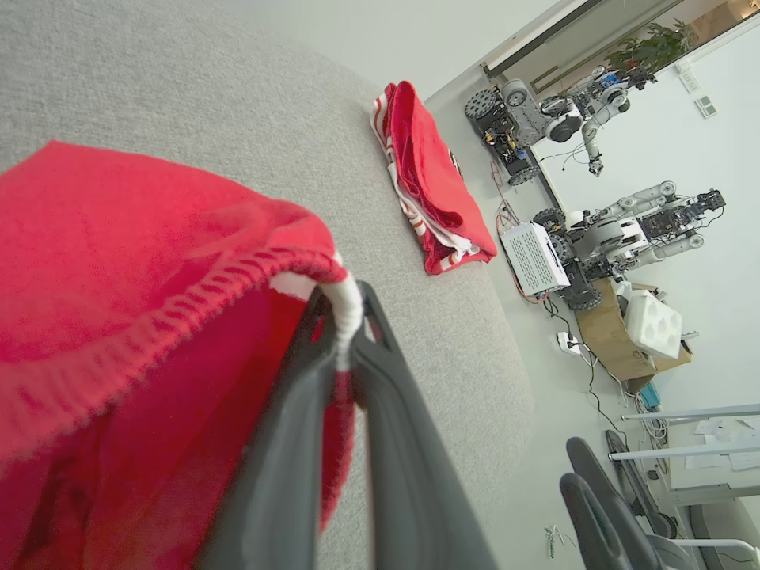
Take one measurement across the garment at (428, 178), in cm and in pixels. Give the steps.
True span ≈ 18.9 cm
Opposite edges: (390, 84), (463, 263)
Span in pixels = √((463 − 390)² + (263 − 84)²) = 193 px
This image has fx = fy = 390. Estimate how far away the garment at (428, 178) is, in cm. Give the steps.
Depth = focal length × true span / span in pixels = 390 × 18.9 / 193 = 38.2 cm
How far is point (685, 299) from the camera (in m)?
2.581
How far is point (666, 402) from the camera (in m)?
2.569
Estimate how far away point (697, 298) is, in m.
2.545
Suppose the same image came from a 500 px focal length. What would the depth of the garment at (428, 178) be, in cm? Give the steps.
Depth = focal length × true span / span in pixels = 500 × 18.9 / 193 = 49.0 cm
